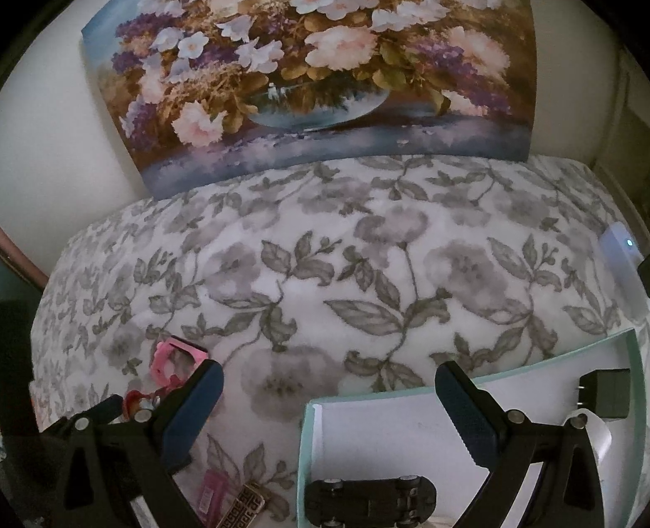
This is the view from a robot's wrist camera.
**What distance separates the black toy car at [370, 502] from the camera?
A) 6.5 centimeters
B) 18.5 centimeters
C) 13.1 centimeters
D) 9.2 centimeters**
D

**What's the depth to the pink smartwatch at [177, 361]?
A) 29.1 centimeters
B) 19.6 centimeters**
B

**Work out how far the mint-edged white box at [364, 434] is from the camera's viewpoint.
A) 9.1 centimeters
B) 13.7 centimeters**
B

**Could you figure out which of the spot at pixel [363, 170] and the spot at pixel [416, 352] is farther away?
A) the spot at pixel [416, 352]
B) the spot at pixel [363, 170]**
B

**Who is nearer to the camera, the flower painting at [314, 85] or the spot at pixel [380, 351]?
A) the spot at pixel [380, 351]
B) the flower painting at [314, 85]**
A

